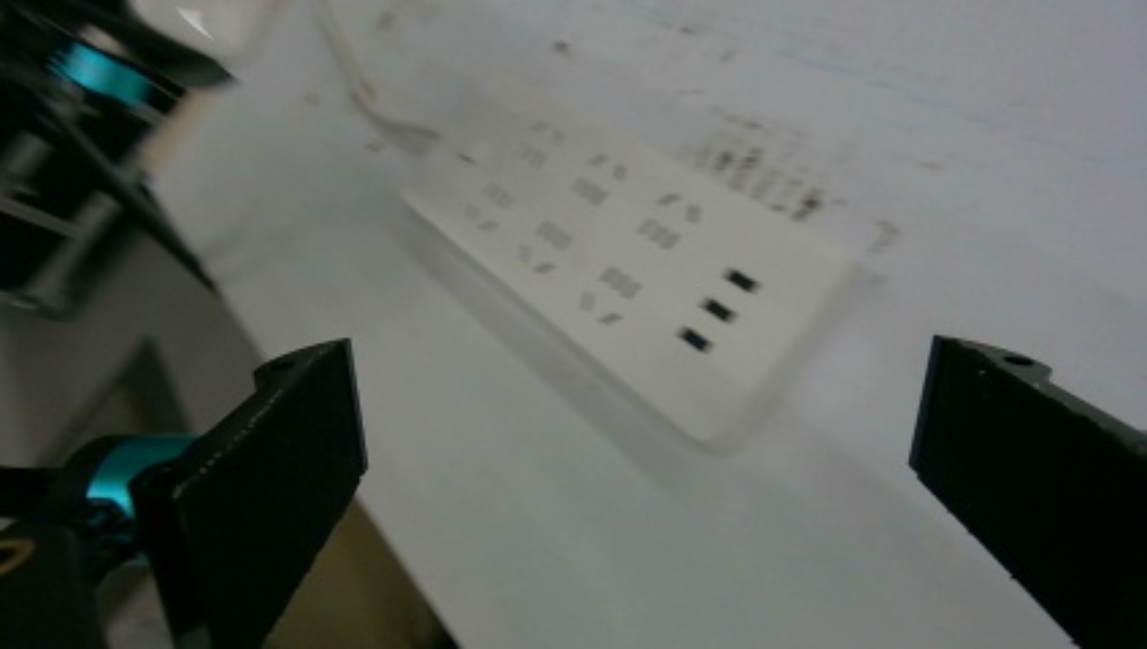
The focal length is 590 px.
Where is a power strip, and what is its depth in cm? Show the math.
Position in the image: (683, 282)
Edge pixels: (558, 324), (683, 168)
Size in the image = √((683 - 558)² + (324 - 168)²) = 200 px
Real size ≈ 8.3 cm
Distance = focal length × real size / size in the image = 590 × 8.3 / 200 = 24.5 cm
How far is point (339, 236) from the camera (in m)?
0.366
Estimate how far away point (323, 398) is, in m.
0.086
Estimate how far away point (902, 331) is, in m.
0.216
